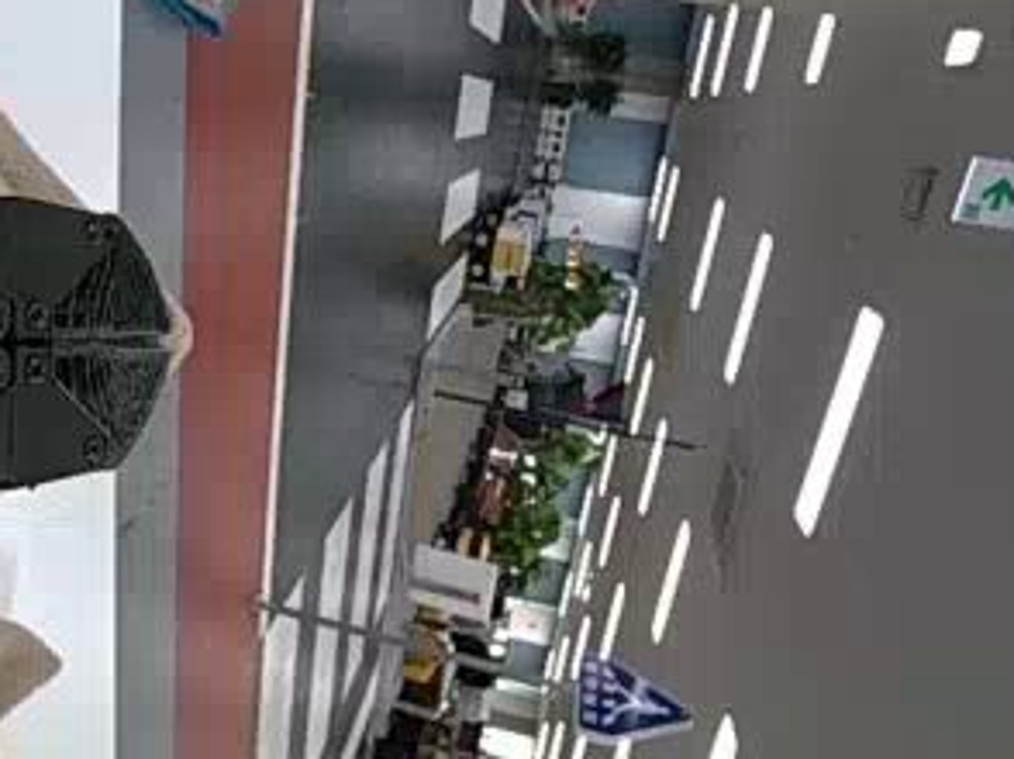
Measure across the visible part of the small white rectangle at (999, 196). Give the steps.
Real size: about 23.0 cm
Edges: (995, 229), (1004, 161)
Apparent size = sqrt((1004 - 995)^2 + (229 - 161)^2) = 69 px
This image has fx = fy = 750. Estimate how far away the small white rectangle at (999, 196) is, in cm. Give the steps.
Depth = focal length * real size / apparent size = 750 * 23.0 / 69 = 250.0 cm
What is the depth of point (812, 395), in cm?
441.2
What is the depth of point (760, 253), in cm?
608.4
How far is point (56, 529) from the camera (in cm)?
56.4
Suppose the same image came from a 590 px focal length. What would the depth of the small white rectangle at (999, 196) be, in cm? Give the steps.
Depth = focal length * real size / apparent size = 590 * 23.0 / 69 = 196.7 cm
